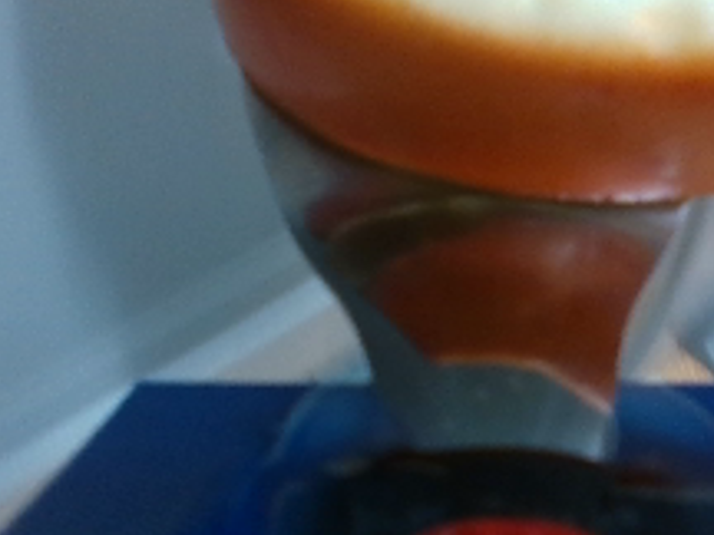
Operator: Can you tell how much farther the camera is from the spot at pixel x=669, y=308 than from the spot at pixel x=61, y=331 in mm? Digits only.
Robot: 109
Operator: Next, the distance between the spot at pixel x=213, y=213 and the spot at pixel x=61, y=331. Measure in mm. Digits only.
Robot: 30
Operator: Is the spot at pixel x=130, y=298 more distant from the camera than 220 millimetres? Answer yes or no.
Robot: no
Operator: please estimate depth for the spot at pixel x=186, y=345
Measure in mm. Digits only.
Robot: 158
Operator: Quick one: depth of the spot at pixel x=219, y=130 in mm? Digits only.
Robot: 169
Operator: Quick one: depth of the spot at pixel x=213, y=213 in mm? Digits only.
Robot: 164
